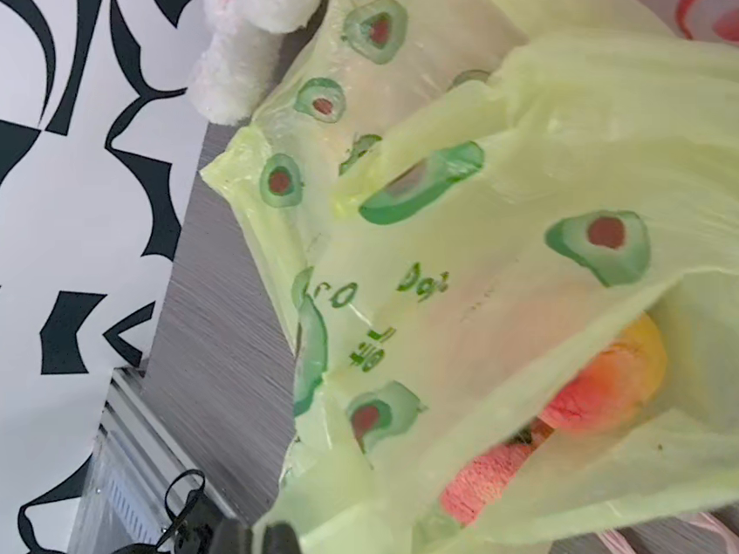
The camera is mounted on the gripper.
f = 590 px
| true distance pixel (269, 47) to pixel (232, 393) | 30.7 centimeters |
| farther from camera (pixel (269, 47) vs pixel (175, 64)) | pixel (175, 64) |
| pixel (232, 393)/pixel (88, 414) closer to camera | pixel (232, 393) |
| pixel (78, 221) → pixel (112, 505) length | 31.9 centimeters |
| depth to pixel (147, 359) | 74.3 centimeters |
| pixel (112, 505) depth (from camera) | 68.4 centimeters |
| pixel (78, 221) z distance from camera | 62.2 centimeters |
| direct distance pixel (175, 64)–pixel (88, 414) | 41.9 centimeters |
